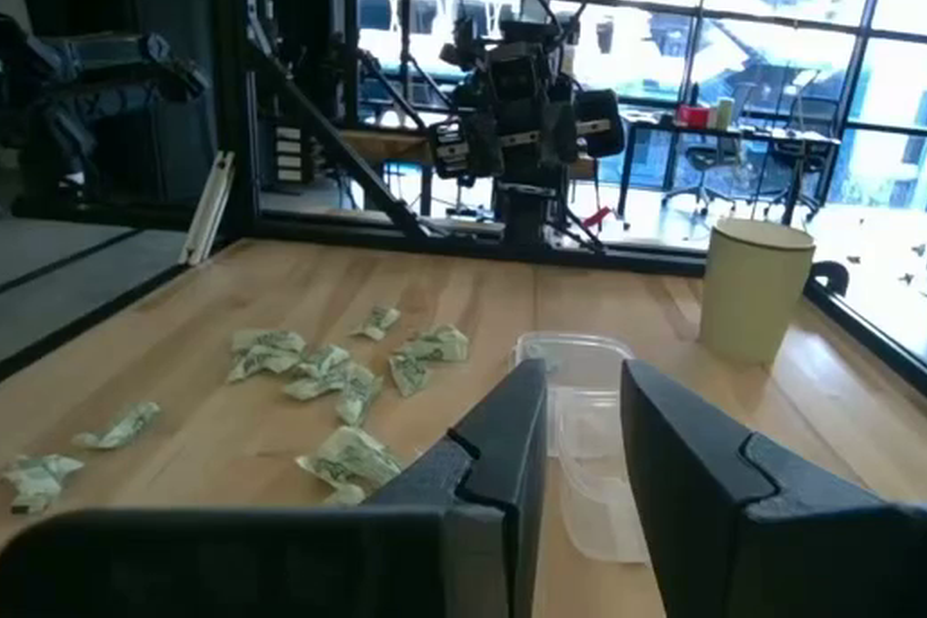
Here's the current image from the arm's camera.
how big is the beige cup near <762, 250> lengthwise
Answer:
13 cm.
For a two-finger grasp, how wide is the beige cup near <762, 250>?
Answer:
8 cm.
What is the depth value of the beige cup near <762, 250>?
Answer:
52 cm.
